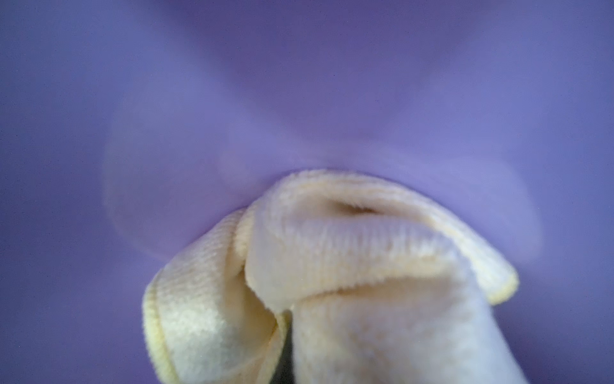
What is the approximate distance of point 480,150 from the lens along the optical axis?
60 millimetres

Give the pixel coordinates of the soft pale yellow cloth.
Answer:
(332, 266)
